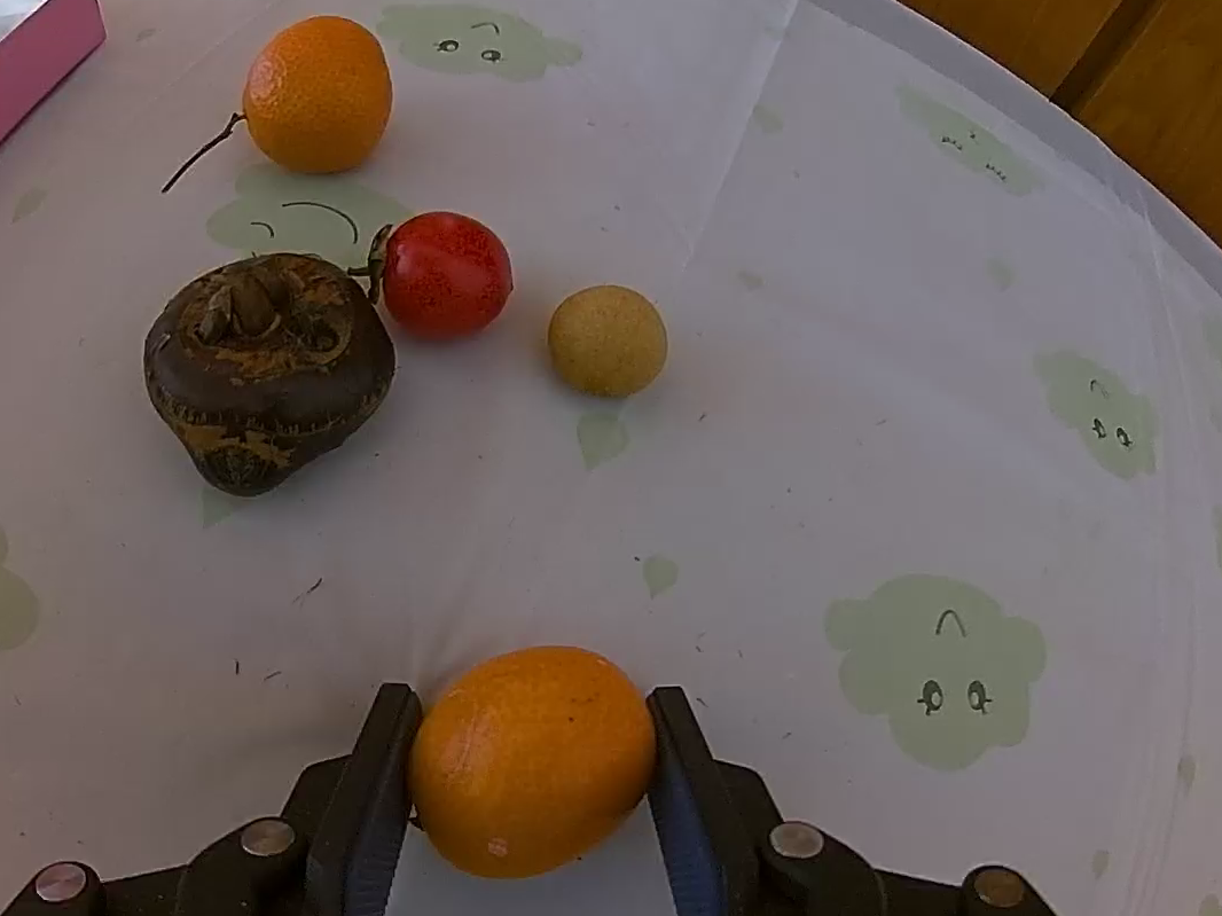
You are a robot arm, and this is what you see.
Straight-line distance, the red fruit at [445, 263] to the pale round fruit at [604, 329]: 35mm.
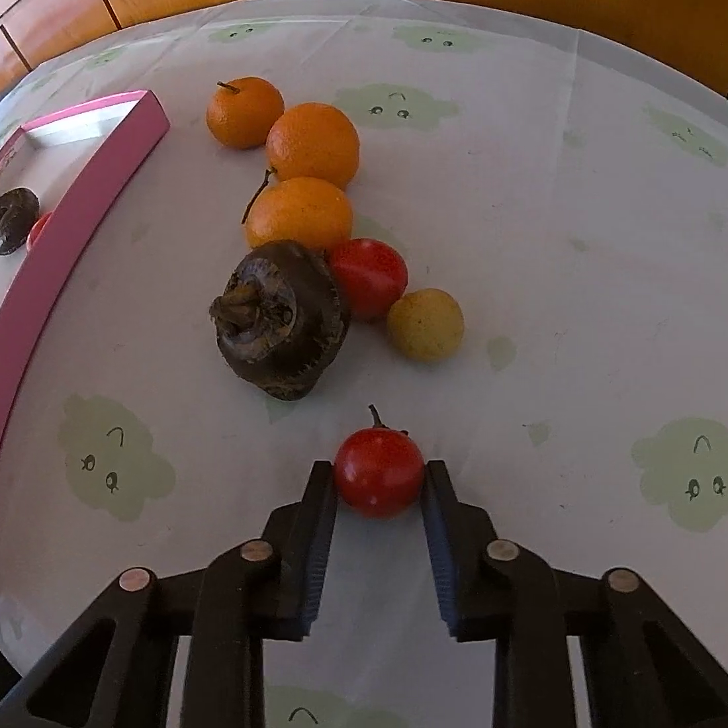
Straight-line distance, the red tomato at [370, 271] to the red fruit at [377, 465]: 62mm.
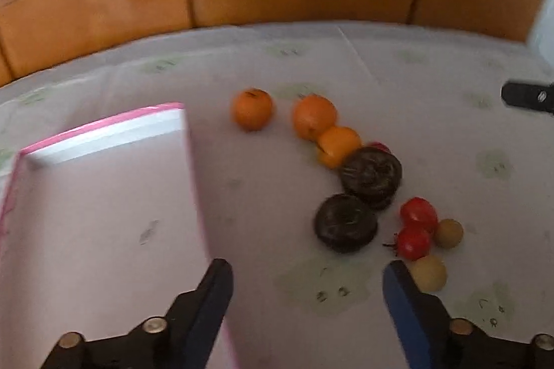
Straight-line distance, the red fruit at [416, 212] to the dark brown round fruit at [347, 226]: 60mm.
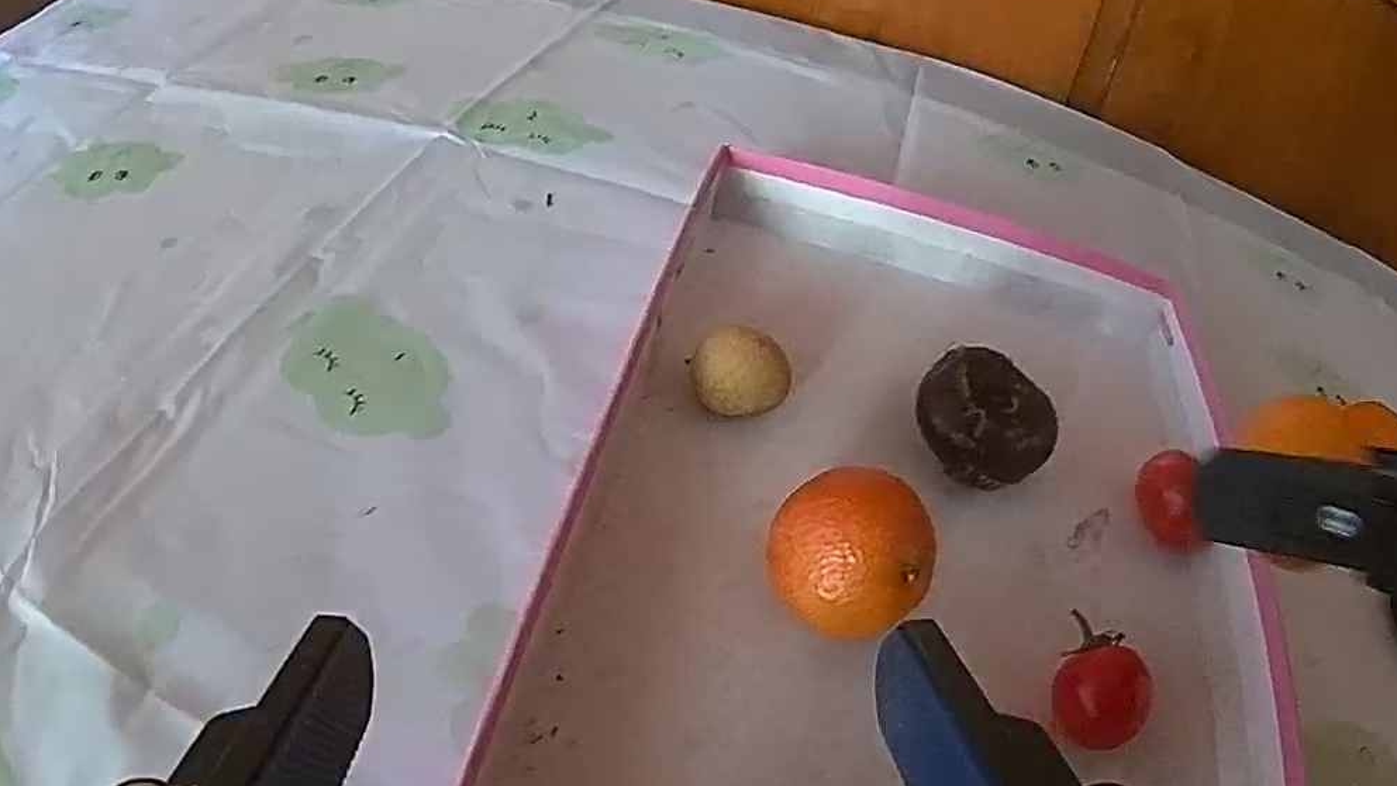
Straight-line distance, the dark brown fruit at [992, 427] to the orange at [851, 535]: 73mm.
